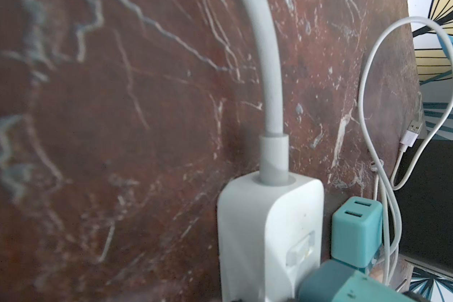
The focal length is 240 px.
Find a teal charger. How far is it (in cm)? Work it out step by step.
Location: (358, 218)
Endpoints: (331, 232), (381, 234)
Size in the image = √((381 - 331)² + (234 - 232)²) = 50 px
True size ≈ 3.8 cm
Depth = focal length × true size / size in the image = 240 × 3.8 / 50 = 18.2 cm
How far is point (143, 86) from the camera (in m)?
0.07
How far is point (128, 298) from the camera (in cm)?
7.3
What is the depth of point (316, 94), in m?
0.14
